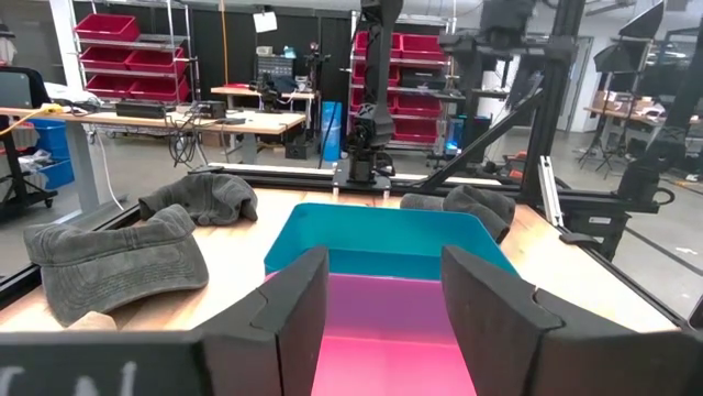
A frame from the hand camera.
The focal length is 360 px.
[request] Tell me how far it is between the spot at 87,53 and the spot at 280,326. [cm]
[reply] 469.3 centimetres
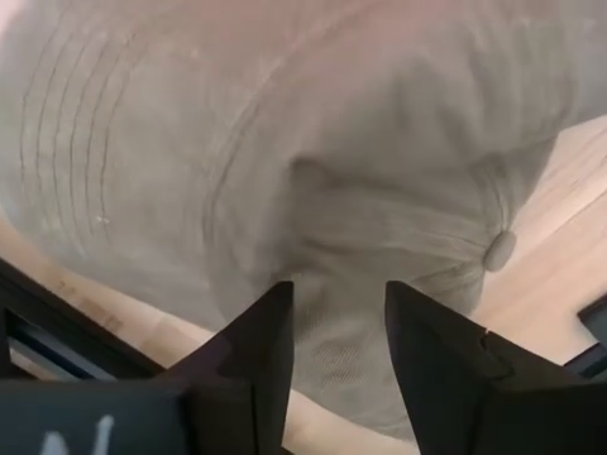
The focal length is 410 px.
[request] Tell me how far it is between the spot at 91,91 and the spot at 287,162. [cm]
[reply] 7.6 centimetres
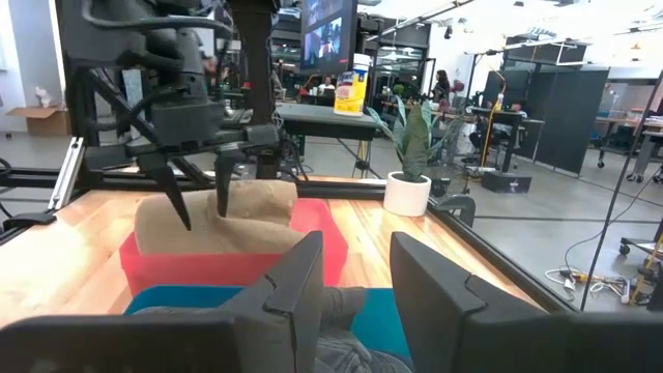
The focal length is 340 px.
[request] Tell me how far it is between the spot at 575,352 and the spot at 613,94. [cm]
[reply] 591.2 centimetres
